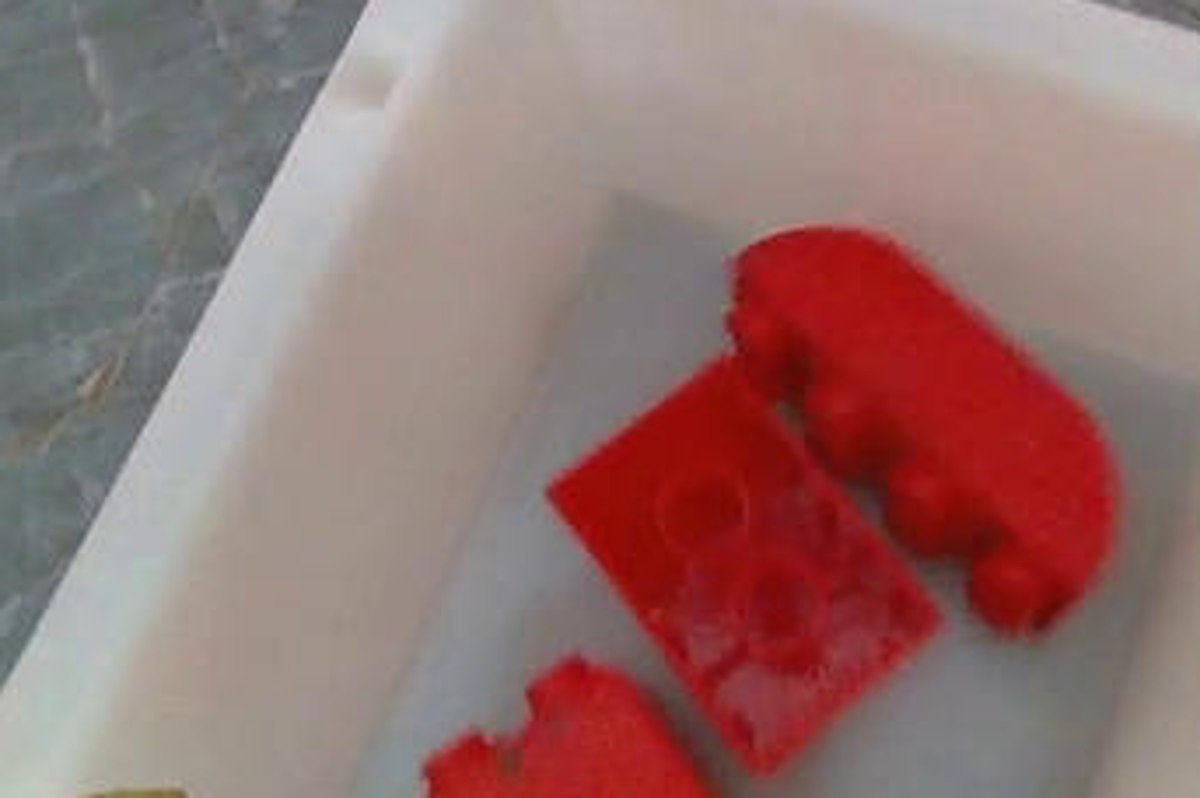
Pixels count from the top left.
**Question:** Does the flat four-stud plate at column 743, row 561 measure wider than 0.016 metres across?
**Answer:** Yes

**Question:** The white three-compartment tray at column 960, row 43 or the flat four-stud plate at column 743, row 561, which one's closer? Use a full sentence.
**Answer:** Depth-wise, of the flat four-stud plate at column 743, row 561 and the white three-compartment tray at column 960, row 43, the nearer is the white three-compartment tray.

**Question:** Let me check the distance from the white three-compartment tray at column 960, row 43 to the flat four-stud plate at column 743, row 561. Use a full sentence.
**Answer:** The distance of the white three-compartment tray at column 960, row 43 from the flat four-stud plate at column 743, row 561 is about 7.2 centimetres.

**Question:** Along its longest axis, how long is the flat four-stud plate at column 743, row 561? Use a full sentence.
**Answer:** Tip to tip, the flat four-stud plate at column 743, row 561 measures about 4.6 centimetres.

